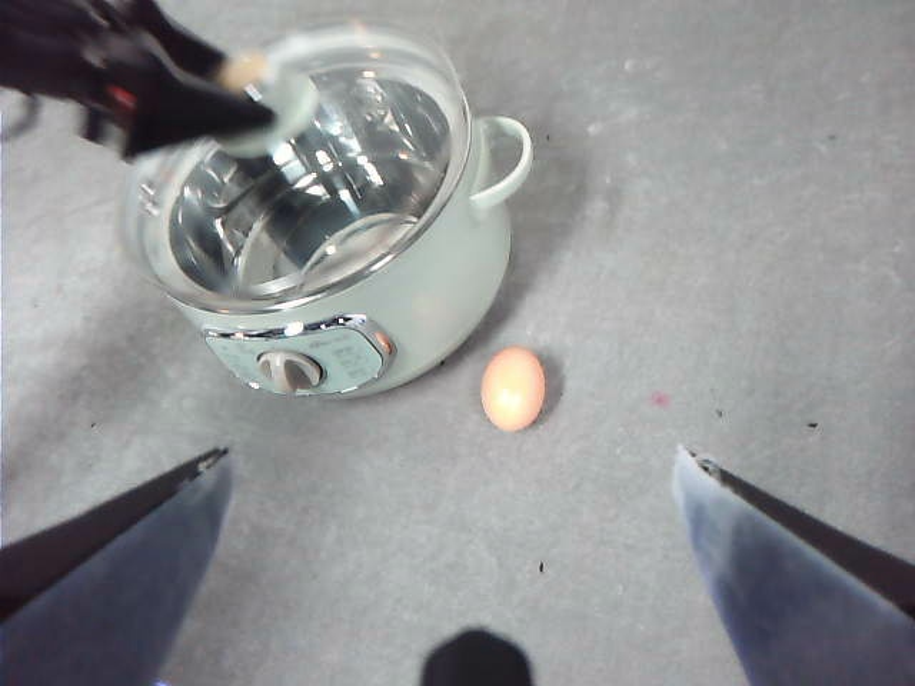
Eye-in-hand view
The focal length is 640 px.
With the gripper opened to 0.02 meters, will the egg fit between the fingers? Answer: No.
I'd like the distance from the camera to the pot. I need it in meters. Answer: Approx. 0.411 meters.
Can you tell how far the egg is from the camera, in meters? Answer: Approx. 0.415 meters.
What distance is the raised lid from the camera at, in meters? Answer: Approx. 0.498 meters.
